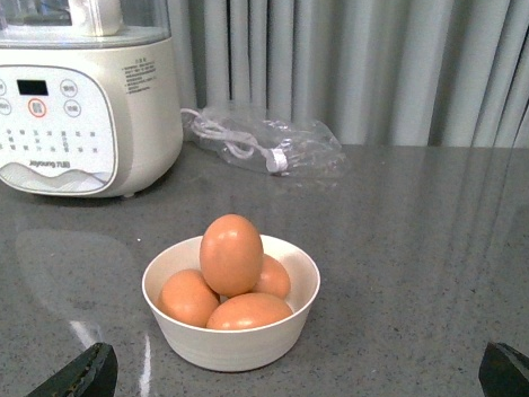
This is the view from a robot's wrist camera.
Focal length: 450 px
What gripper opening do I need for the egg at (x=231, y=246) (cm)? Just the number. 4.0
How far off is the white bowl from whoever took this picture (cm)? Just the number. 27.0
